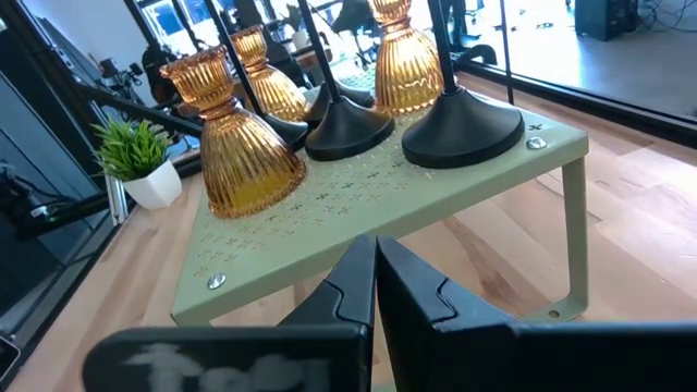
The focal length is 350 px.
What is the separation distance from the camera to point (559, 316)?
9.58 inches

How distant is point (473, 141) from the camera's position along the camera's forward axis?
0.597ft

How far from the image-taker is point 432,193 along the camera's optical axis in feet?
0.57

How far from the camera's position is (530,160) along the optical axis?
171mm

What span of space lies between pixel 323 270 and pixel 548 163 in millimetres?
122

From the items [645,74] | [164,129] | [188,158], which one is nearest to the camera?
[164,129]

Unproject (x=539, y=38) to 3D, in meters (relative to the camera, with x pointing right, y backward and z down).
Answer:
(1.959, -3.577, -1.576)

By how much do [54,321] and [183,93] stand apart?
43.1cm

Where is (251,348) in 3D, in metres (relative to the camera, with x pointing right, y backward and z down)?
(-0.009, -0.034, 0.015)

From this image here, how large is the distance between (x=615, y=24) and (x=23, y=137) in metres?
4.85

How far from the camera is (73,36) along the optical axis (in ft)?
9.85

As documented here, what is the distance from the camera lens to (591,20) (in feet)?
10.12

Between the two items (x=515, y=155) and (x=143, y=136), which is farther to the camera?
(x=143, y=136)

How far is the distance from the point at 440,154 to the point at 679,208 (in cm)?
24.3

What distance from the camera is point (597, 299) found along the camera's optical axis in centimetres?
24.5

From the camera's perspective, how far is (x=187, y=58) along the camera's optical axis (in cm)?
19.3

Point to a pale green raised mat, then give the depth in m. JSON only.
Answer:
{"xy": [370, 212], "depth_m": 0.177}

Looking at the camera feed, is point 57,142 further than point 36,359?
Yes
